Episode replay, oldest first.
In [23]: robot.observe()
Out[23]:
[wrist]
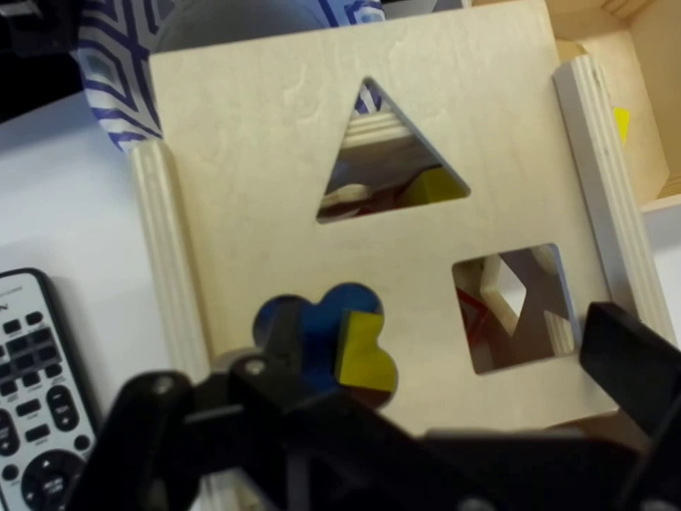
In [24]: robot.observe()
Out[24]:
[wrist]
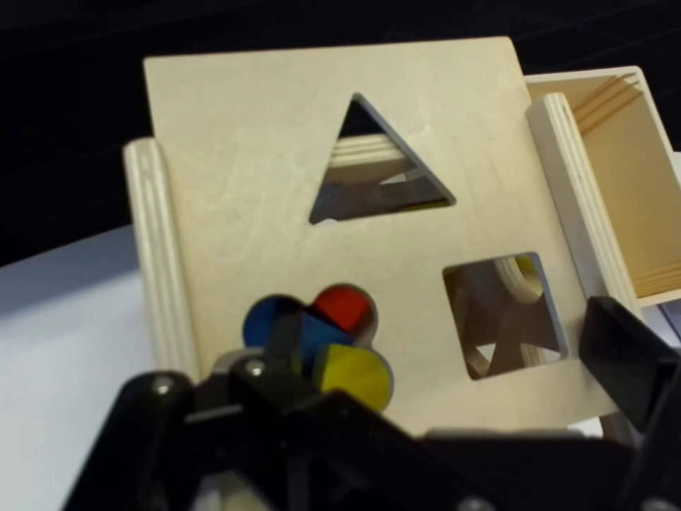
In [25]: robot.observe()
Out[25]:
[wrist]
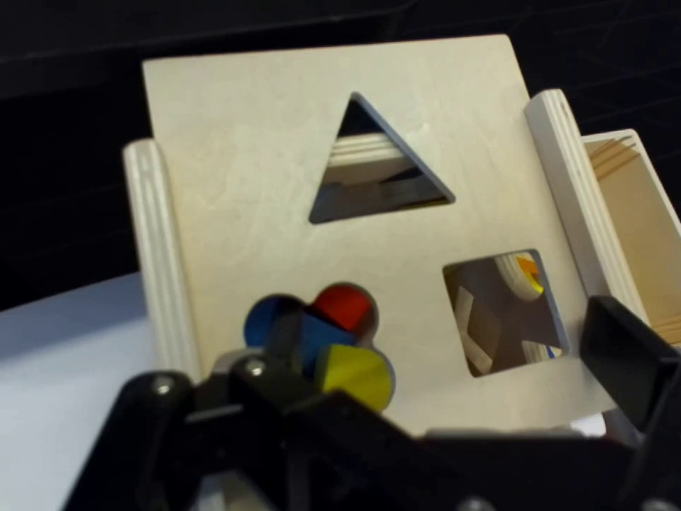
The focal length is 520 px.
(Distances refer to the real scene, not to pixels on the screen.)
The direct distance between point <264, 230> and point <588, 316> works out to 3.9 inches.
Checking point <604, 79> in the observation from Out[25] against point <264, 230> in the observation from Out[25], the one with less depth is point <264, 230> in the observation from Out[25].
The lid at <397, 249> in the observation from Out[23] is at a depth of 6.1 inches.
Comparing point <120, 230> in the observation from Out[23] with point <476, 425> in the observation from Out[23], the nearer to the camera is point <476, 425> in the observation from Out[23].
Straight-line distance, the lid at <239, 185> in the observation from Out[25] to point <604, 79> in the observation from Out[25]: 67.3 inches.
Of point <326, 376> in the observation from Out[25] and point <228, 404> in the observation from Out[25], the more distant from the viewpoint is point <326, 376> in the observation from Out[25].
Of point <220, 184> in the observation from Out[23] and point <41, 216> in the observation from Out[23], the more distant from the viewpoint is point <41, 216> in the observation from Out[23].
